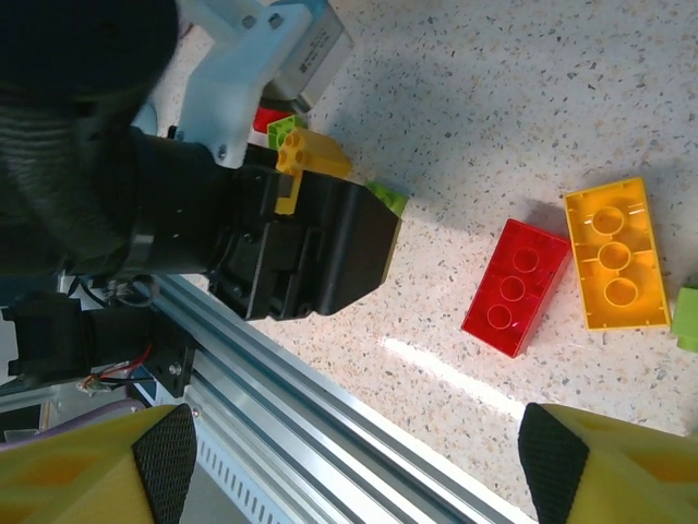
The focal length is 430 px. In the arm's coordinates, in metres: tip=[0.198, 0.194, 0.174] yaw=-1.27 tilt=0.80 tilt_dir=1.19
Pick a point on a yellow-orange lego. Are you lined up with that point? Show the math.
Yellow-orange lego: at (614, 248)
Where the gripper would land if it went straight down: (555, 335)
Error right in the image ~ 0.031 m
Error up in the image ~ 0.043 m
Image right, in the arm's axes = (cos(yaw), sin(yaw)) = (cos(-1.27), sin(-1.27)) = (0.296, -0.955)
Image up, in the arm's axes = (-sin(yaw), cos(yaw)) = (0.955, 0.296)
Move = error right * image right + error up * image up = 0.031 * (0.296, -0.955) + 0.043 * (0.955, 0.296) = (0.050, -0.017) m
Target = tip + move = (0.198, 0.194) + (0.050, -0.017) = (0.248, 0.177) m
Length of the move = sqrt(0.050**2 + (-0.017)**2) = 0.053 m
Lined up (within 0.02 m)? 0.053 >= 0.02, so no
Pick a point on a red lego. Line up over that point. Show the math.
Red lego: at (531, 257)
Where the gripper would land if it went straight down: (555, 335)
Error right in the image ~ -0.004 m
Error up in the image ~ 0.040 m
Image right, in the arm's axes = (cos(yaw), sin(yaw)) = (cos(-1.27), sin(-1.27)) = (0.296, -0.955)
Image up, in the arm's axes = (-sin(yaw), cos(yaw)) = (0.955, 0.296)
Move = error right * image right + error up * image up = -0.004 * (0.296, -0.955) + 0.040 * (0.955, 0.296) = (0.037, 0.016) m
Target = tip + move = (0.198, 0.194) + (0.037, 0.016) = (0.235, 0.210) m
Length of the move = sqrt(0.037**2 + 0.016**2) = 0.040 m
Lined up before moving (within 0.02 m)? 0.040 >= 0.02, so no
